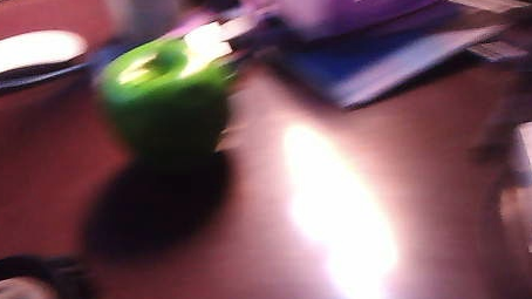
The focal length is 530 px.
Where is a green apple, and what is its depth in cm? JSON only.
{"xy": [165, 104], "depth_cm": 28.7}
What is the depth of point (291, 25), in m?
0.44
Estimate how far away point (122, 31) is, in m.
0.49
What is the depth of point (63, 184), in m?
0.35
